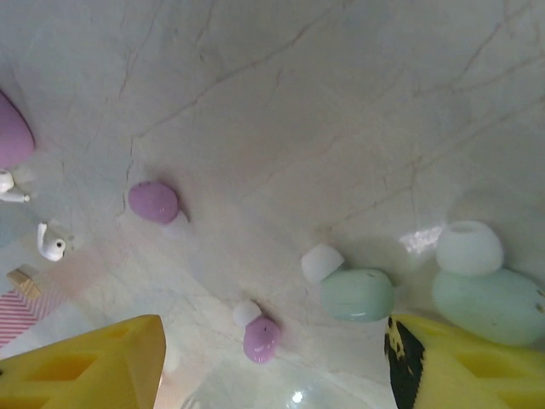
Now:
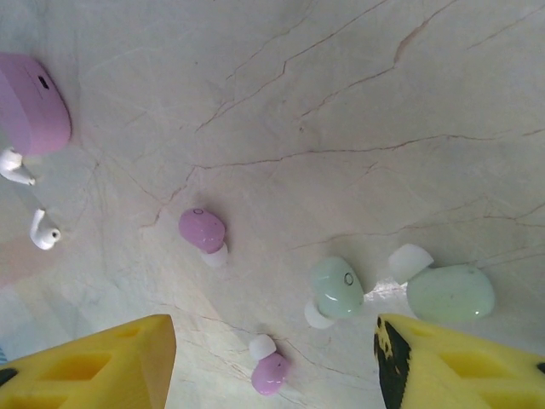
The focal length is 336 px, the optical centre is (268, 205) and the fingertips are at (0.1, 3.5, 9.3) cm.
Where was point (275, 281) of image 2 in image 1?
[238, 240]
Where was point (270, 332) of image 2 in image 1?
[252, 297]
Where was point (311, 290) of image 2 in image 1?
[271, 241]
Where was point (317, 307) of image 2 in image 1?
[283, 258]
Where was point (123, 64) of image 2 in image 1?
[40, 48]
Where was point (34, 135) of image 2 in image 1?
[5, 150]
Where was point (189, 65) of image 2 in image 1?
[87, 24]
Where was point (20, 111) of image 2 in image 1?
out of view
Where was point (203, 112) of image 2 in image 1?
[117, 73]
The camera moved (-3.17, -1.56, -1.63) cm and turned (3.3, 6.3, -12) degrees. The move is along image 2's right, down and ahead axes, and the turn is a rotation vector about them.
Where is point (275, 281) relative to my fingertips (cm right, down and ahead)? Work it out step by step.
In image 1: (238, 240)
Lens distortion: small
With the camera's turn undone = (238, 240) rotated by (-3.3, -6.3, 12) degrees = (191, 249)
Parallax in x = 191 − 275 = -84 px
Pixels from centre = 191 − 268 = -77 px
Depth = (focal length × move right − pixels from centre × move ahead) ÷ parallax = (336 × (-3.17) − (-77) × (-1.63)) ÷ (-84) = (-1065.12 − 125.51) ÷ (-84) = -1190.63 ÷ (-84) = 14.2 cm
Right of the camera = (x − centre x) × depth ÷ focal length = (275 − 268) × 14.2 ÷ 336 = 0.3 cm
Down from the camera = (y − centre y) × depth ÷ focal length = (281 − 205) × 14.2 ÷ 336 = 3.2 cm
From the fingertips = (right, down, depth) − fingertips = (0.3, 3.2, 14.2) − (0.1, 3.5, 9.3) = (0.2, -0.3, 4.9) cm
Would closing now pinch that exact spot? no
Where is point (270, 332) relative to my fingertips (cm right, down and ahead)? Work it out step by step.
In image 1: (252, 297)
Lens distortion: small
With the camera's turn undone = (252, 297) rotated by (-3.3, -6.3, 12) degrees = (193, 310)
Parallax in x = 193 − 270 = -77 px
Pixels from centre = 193 − 268 = -75 px
Depth = (focal length × move right − pixels from centre × move ahead) ÷ parallax = (336 × (-3.17) − (-75) × (-1.63)) ÷ (-77) = (-1065.12 − 122.25) ÷ (-77) = -1187.37 ÷ (-77) = 15.4 cm
Right of the camera = (x − centre x) × depth ÷ focal length = (270 − 268) × 15.4 ÷ 336 = 0.1 cm
Down from the camera = (y − centre y) × depth ÷ focal length = (332 − 205) × 15.4 ÷ 336 = 5.8 cm
From the fingertips = (right, down, depth) − fingertips = (0.1, 5.8, 15.4) − (0.1, 3.5, 9.3) = (0.0, 2.3, 6.1) cm
Would closing now pinch that exact spot? no
